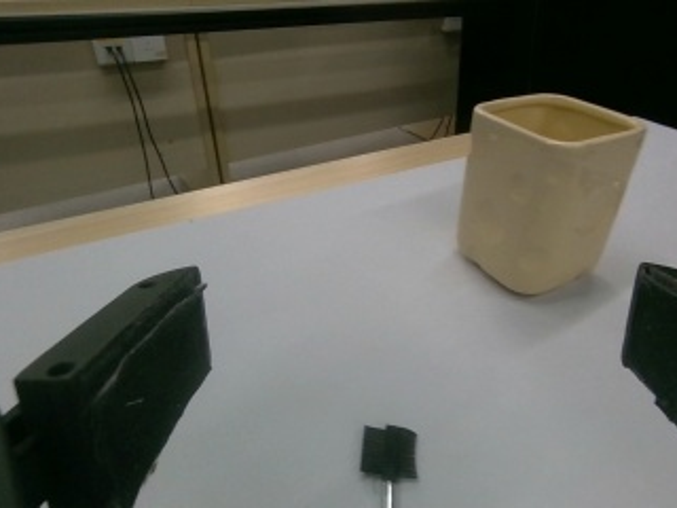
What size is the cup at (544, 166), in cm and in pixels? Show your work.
Physical size ≈ 13.3 cm
Opposite edges: (505, 285), (567, 98)
Size in the image = √((567 - 505)² + (285 - 98)²) = 197 px
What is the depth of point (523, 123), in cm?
31.5
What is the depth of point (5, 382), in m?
0.238
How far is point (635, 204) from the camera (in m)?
0.418
